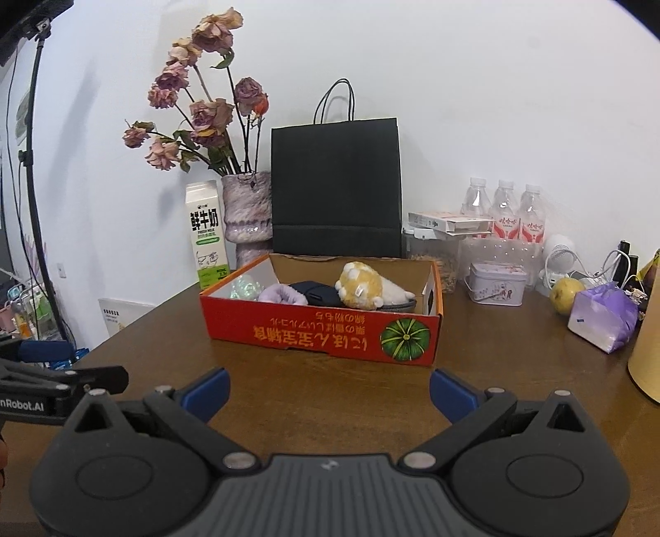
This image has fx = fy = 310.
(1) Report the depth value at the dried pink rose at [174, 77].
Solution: About 38.3 centimetres from the camera.
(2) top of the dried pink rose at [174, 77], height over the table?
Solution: Its top is 46.8 centimetres up.
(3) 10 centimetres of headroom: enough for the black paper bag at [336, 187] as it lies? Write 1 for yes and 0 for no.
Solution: 0
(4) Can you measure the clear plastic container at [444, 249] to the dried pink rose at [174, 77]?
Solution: Somewhere around 59.0 centimetres.
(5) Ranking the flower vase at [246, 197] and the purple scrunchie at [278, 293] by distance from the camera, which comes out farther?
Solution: The flower vase is further.
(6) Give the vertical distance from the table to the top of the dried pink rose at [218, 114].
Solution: Its top is 38.3 centimetres up.
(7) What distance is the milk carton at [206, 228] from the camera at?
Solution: Its depth is about 59.7 centimetres.
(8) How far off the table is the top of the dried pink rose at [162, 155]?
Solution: Its top is 33.0 centimetres up.
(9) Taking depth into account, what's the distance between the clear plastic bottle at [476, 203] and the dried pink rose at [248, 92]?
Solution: Roughly 48.6 centimetres.
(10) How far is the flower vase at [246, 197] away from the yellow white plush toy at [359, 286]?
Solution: I'd say 33.5 centimetres.
